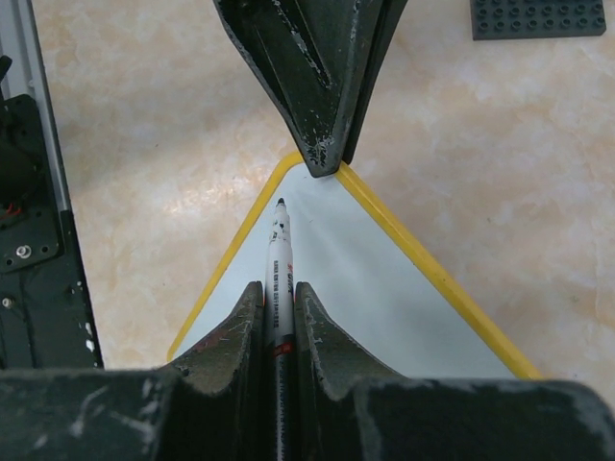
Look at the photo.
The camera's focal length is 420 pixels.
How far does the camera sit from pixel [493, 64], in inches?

About 17.2 inches.

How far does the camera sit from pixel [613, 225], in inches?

Depth: 15.4 inches.

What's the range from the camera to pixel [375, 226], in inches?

Estimated at 7.0 inches.

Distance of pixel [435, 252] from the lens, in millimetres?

396 millimetres from the camera.

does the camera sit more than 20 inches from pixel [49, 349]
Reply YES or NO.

NO

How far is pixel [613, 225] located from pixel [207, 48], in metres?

Straight line: 0.453 metres.

